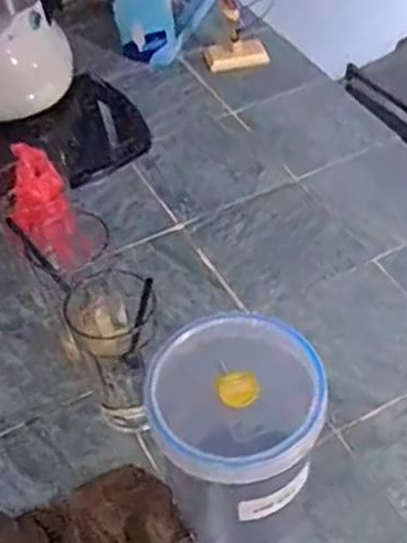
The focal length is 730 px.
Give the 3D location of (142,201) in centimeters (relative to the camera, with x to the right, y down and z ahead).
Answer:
(-7.0, -8.0, 85.9)

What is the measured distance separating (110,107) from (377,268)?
1.497 ft

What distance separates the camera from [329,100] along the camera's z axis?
0.948m

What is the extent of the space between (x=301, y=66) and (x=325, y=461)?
23.71 inches

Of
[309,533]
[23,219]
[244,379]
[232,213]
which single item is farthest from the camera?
[232,213]

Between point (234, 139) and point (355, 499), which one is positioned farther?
point (234, 139)

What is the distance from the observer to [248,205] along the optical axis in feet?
2.749

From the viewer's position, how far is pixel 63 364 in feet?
2.265

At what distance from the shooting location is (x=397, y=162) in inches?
34.94

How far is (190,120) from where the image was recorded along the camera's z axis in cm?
96.3

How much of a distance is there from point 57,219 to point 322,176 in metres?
0.362

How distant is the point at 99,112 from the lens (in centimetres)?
102.7

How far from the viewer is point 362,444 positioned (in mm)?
610

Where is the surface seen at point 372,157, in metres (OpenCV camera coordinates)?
(0.209, -0.140, 0.900)

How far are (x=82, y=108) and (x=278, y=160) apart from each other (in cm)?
29.7

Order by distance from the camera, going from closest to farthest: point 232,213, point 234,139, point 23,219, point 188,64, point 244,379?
point 244,379 → point 23,219 → point 232,213 → point 234,139 → point 188,64

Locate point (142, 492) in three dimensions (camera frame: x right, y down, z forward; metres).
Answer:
(-0.049, 0.180, 0.581)

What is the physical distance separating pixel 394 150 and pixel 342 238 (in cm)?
17.6

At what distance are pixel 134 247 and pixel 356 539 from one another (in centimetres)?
40.0

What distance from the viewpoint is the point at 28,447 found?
642 mm

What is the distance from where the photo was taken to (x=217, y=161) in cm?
89.5

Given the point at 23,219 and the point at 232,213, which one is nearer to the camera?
the point at 23,219
